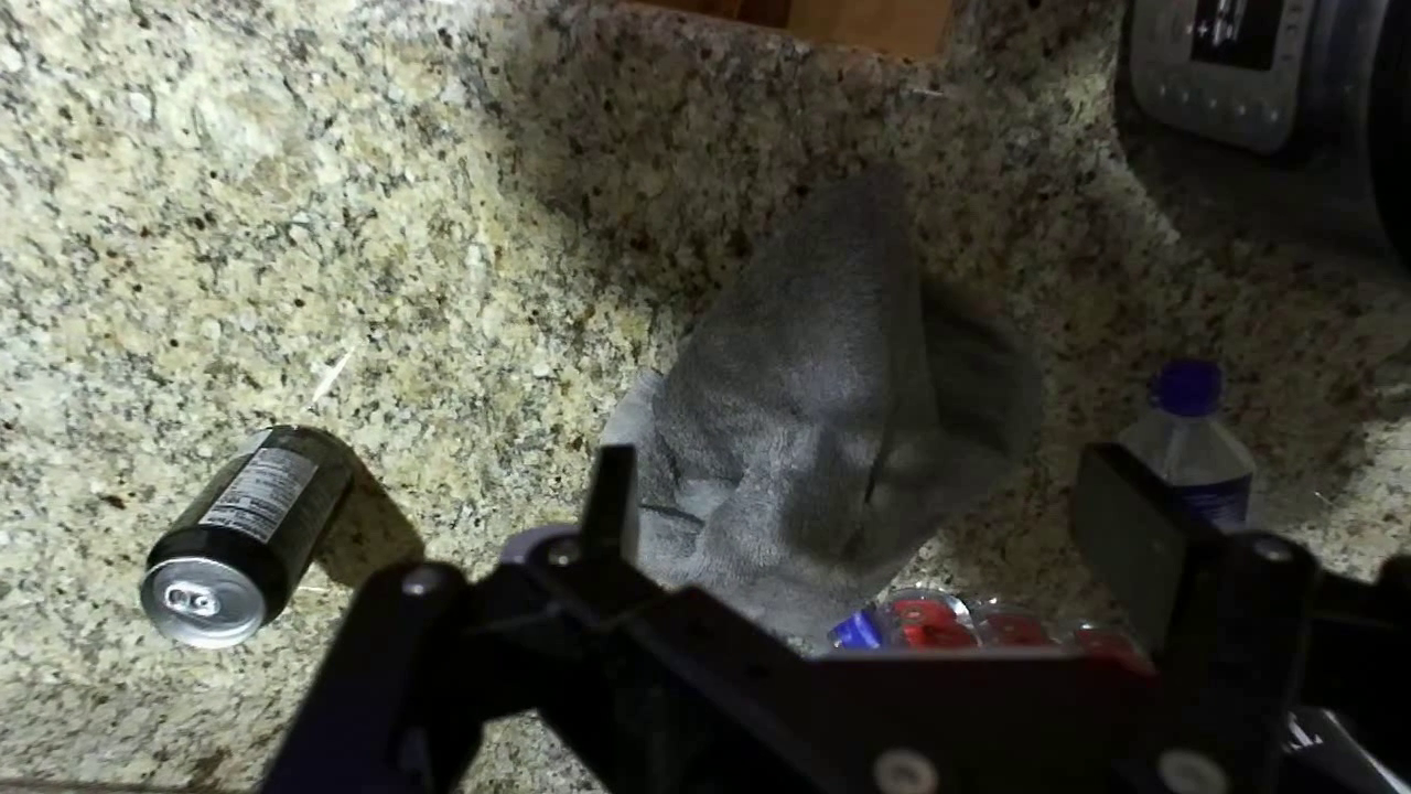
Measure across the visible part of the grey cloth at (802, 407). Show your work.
Actual span: about 17.2 cm
Edges: (712, 308), (923, 540)
Apparent span = sqrt((923 - 712)^2 + (540 - 308)^2) = 314 px
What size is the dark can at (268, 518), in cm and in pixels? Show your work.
Actual span: about 13.1 cm
Edges: (168, 635), (337, 439)
Apparent span = sqrt((337 - 168)^2 + (635 - 439)^2) = 259 px
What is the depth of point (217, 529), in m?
0.378
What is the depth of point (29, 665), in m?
0.539
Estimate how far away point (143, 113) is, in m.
0.392
